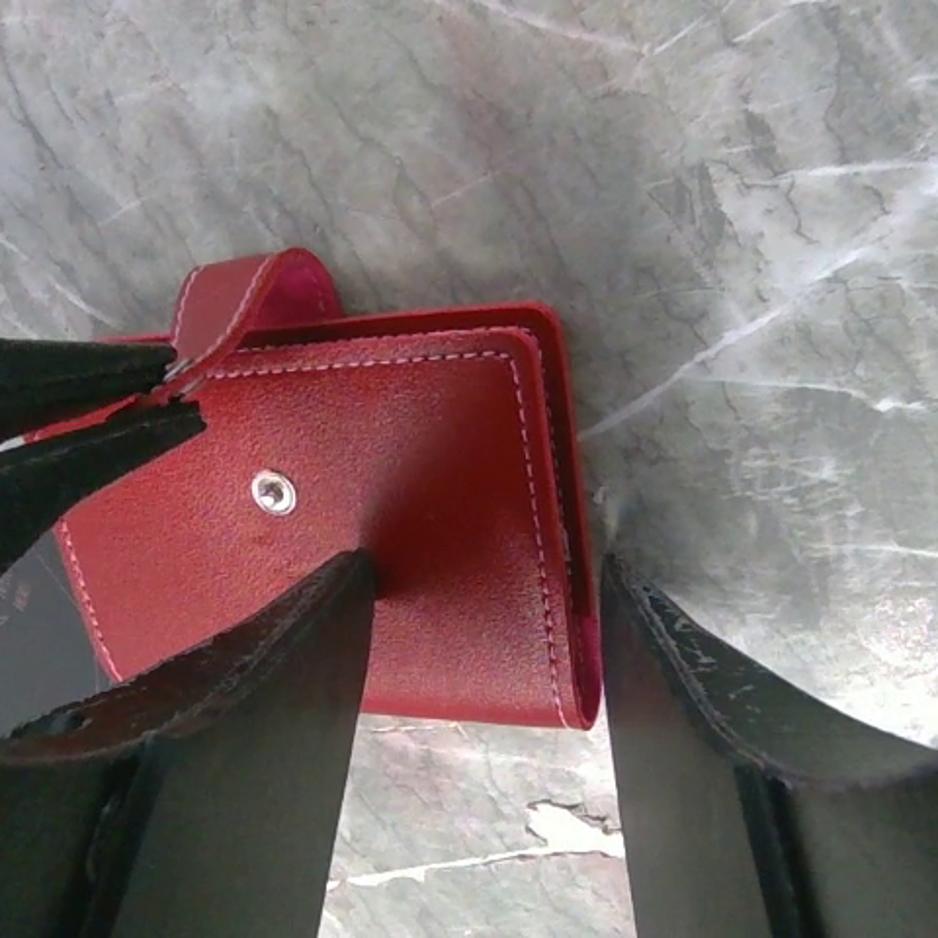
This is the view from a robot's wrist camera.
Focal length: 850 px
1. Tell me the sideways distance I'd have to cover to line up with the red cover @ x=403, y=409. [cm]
Approximately 1.3 centimetres to the left.
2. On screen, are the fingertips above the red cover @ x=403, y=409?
No.
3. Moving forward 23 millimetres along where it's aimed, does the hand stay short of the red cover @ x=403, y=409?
No
